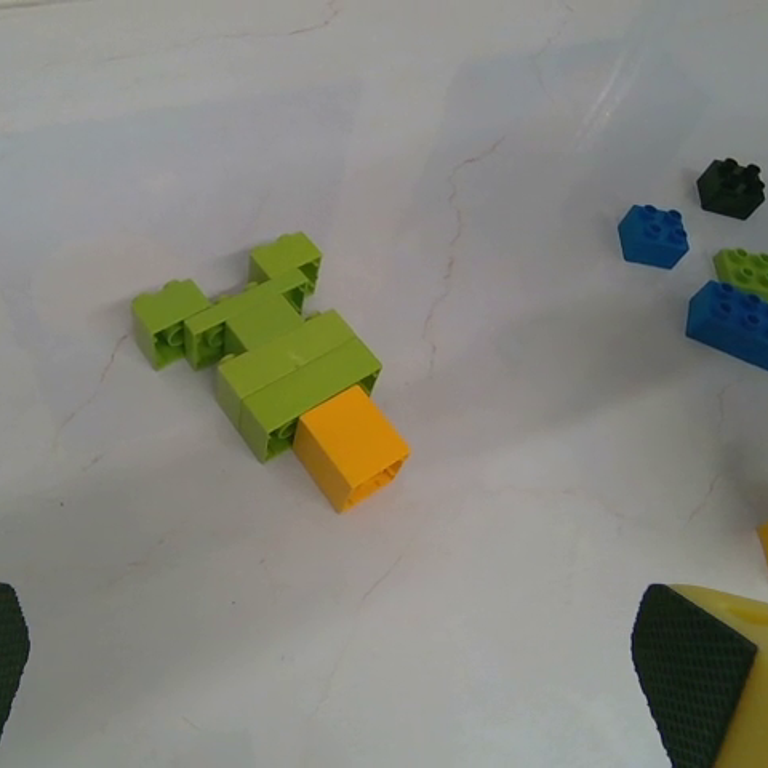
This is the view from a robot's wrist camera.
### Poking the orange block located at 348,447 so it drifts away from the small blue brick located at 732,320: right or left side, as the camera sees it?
Right

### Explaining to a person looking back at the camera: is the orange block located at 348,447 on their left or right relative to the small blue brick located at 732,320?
Right

